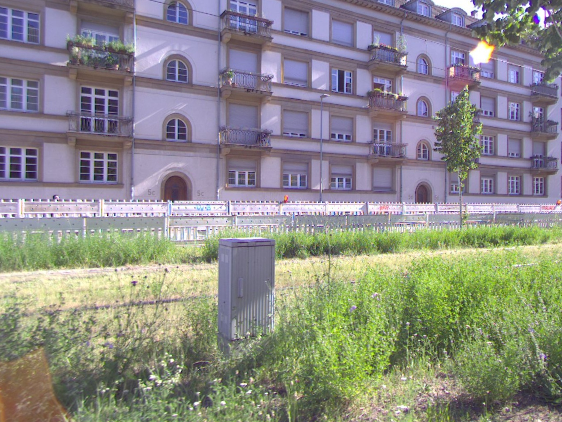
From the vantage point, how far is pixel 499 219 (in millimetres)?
20912

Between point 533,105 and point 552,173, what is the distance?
257 inches

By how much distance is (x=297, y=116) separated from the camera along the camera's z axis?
2836 centimetres

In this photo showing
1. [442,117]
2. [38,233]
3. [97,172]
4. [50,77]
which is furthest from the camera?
[97,172]

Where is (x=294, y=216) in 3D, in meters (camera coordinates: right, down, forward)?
(0.47, 0.19, 15.48)

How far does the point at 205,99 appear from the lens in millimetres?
25275

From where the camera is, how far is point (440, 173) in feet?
112

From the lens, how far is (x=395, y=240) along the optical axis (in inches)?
562

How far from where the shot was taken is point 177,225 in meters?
13.4

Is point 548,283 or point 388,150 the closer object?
point 548,283

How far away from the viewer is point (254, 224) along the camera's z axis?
14715 mm

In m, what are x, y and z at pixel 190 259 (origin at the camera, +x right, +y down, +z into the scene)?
(-2.23, 1.14, 11.06)

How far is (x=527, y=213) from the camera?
21.7 m

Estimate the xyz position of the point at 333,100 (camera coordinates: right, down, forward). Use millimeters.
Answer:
(3553, -7091, 29352)

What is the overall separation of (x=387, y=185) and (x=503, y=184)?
1306cm

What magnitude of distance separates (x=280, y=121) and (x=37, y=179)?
45.1 ft

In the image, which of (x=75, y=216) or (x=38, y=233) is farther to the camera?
(x=75, y=216)

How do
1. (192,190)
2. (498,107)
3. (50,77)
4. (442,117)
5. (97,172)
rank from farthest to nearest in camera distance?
(498,107) → (97,172) → (192,190) → (50,77) → (442,117)

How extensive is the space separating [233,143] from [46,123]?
9.35 metres

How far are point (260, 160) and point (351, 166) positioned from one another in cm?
693

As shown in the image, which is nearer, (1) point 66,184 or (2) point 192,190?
(1) point 66,184

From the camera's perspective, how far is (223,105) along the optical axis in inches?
1014

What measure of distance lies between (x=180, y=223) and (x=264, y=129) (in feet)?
45.1
